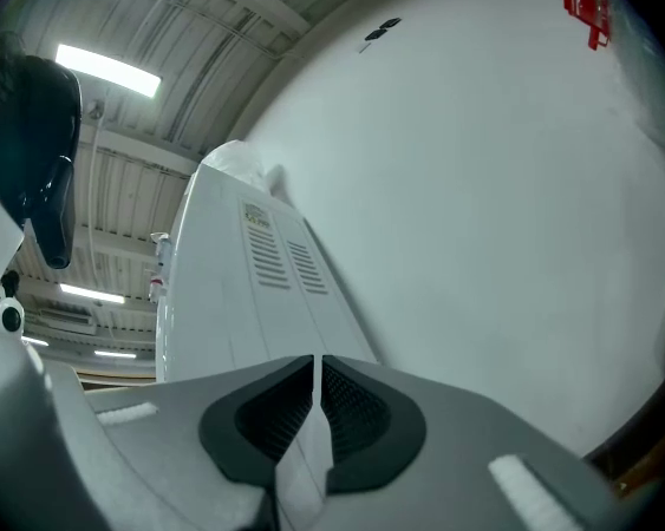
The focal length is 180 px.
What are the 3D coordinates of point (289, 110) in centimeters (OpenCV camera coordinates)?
(-22.3, -86.8, 80.2)

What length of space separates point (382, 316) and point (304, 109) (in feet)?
3.091

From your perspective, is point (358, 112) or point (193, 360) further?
point (358, 112)

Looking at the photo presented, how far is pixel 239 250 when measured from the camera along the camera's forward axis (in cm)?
21.1

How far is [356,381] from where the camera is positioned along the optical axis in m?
0.072

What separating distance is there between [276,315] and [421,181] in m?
0.329

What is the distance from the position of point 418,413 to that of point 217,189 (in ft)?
1.183

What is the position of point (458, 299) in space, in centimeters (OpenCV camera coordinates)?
(18.2, 4.7, 22.7)

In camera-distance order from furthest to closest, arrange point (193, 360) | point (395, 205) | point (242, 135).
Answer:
1. point (242, 135)
2. point (395, 205)
3. point (193, 360)

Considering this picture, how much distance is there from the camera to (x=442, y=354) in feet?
0.723

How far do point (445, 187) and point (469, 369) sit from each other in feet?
0.937

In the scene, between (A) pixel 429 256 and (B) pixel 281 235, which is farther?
(B) pixel 281 235

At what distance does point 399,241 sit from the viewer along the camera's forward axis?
11.94 inches

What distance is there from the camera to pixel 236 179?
33.3 centimetres

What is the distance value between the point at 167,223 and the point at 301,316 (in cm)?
286.8

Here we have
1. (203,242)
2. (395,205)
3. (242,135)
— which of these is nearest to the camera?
(203,242)

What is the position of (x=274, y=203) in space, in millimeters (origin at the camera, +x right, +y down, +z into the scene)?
(-136, -149, 401)

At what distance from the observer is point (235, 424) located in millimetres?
41

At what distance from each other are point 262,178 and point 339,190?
299mm

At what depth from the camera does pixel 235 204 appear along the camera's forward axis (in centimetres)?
27.3

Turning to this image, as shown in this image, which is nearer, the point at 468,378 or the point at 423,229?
the point at 468,378

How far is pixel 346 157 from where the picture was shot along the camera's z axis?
435 mm

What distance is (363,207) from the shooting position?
0.367 m
